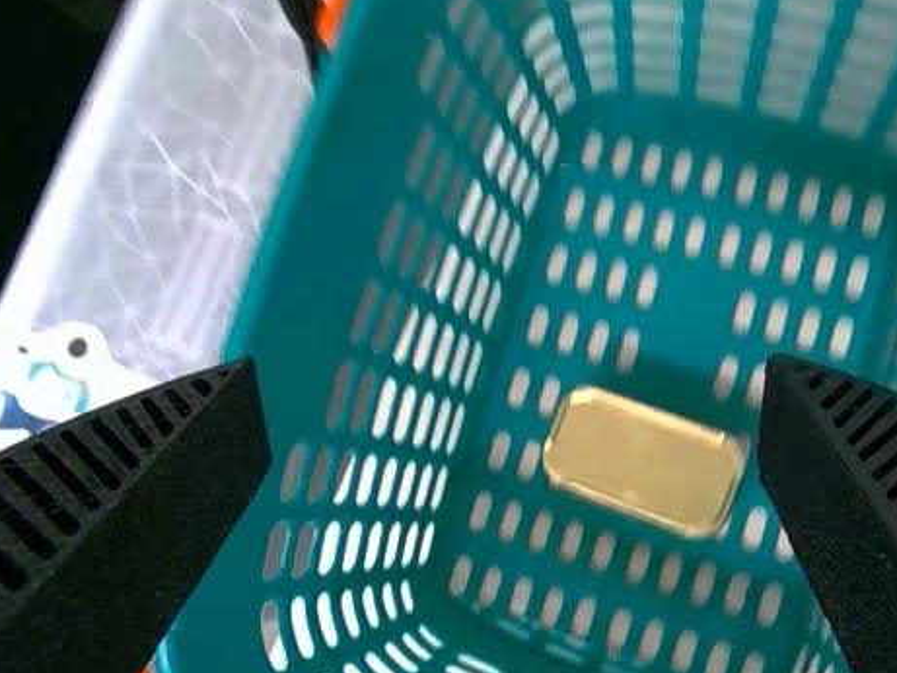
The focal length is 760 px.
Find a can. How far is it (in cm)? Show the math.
Pixel: (643, 465)
Opposite edges: (552, 430), (733, 494)
Apparent span = sqrt((733 - 552)^2 + (494 - 430)^2) = 192 px
True span ≈ 9.1 cm
Depth = focal length * true span / apparent span = 760 * 9.1 / 192 = 36.0 cm
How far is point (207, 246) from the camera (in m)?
0.58
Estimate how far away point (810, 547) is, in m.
0.11
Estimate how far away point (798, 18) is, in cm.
34.3
